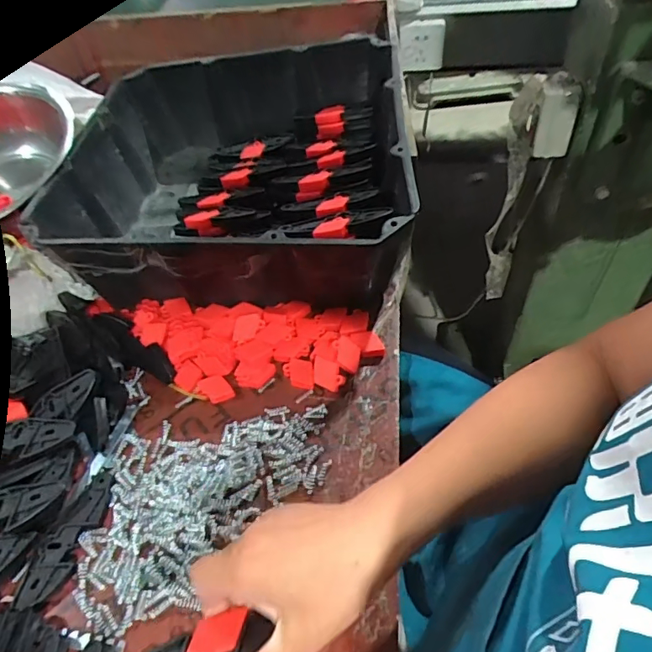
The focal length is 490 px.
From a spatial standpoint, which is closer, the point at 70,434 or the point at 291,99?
the point at 70,434

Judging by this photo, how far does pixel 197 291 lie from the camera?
629mm

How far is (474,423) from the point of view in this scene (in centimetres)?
32.8

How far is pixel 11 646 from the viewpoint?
1.293 feet

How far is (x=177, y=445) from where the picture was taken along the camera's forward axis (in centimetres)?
51.5

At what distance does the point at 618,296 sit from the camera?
36.13 inches

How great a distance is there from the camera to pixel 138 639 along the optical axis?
1.314ft

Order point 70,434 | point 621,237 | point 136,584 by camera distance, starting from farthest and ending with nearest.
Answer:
point 621,237 → point 70,434 → point 136,584

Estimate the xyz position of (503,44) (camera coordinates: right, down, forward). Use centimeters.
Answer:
(35.2, -55.9, 97.3)

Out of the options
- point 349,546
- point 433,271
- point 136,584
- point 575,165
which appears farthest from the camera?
point 433,271

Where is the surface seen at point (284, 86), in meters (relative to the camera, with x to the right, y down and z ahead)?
(-0.069, -0.400, 0.819)

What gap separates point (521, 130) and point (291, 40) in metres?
0.64

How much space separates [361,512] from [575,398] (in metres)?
0.15

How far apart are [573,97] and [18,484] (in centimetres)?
81.6

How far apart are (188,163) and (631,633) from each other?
92.5 centimetres

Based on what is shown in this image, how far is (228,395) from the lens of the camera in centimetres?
54.9

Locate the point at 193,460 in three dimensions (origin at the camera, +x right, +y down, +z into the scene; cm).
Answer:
(-13.4, 13.6, 49.8)

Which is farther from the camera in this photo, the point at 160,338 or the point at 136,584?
the point at 160,338

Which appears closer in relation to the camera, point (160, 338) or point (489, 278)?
point (160, 338)

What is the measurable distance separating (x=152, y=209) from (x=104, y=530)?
526 millimetres

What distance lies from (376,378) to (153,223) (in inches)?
18.64

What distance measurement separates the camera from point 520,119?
749 mm

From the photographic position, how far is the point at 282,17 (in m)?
1.01
